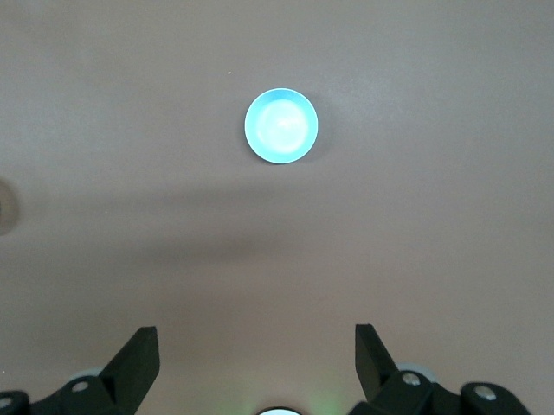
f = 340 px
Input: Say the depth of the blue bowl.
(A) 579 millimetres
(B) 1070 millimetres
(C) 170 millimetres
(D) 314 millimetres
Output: A
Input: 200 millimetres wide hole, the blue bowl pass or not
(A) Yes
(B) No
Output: A
